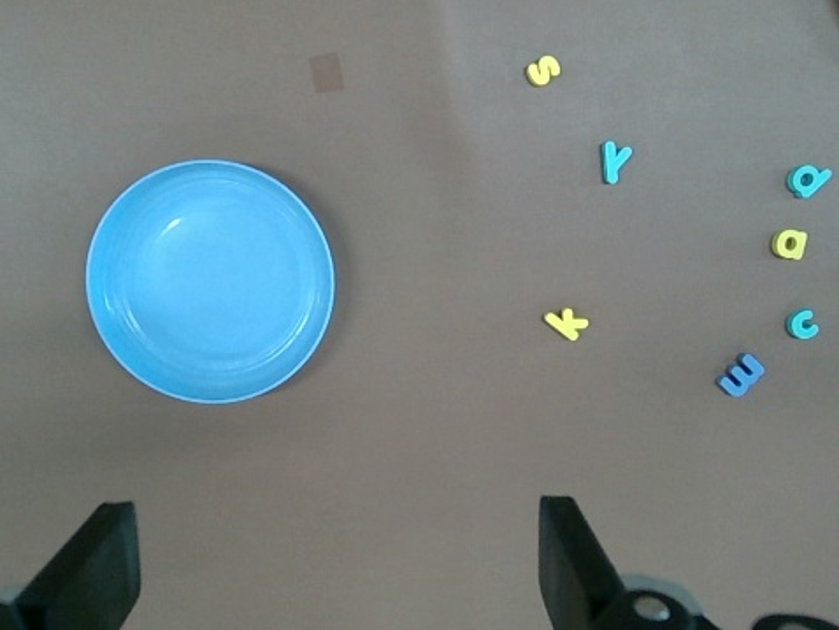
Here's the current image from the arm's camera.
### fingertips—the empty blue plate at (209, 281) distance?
The straight-line distance between the gripper tips and the empty blue plate at (209, 281) is 42.6 cm.

